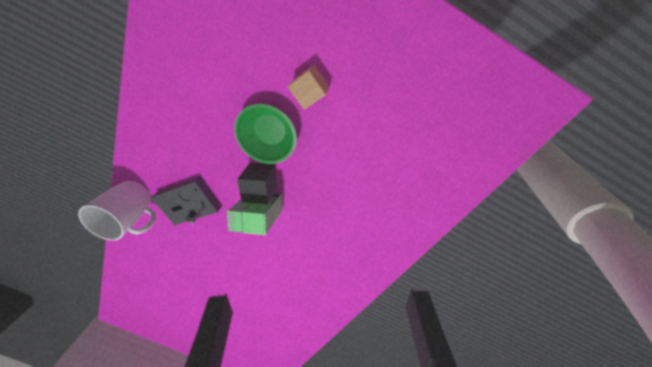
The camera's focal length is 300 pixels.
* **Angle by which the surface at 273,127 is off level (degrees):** 0°
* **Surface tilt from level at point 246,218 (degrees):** 15°
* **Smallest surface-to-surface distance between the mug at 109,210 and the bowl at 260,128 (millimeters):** 262 mm
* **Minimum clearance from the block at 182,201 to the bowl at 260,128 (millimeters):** 134 mm
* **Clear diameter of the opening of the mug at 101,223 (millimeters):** 78 mm
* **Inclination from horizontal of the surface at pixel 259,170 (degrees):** 90°
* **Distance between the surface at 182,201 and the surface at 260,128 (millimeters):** 233 mm
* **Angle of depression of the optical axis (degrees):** 56°
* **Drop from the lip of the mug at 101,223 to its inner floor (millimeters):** 90 mm
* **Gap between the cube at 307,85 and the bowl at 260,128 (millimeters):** 32 mm
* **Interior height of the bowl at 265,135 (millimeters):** 24 mm
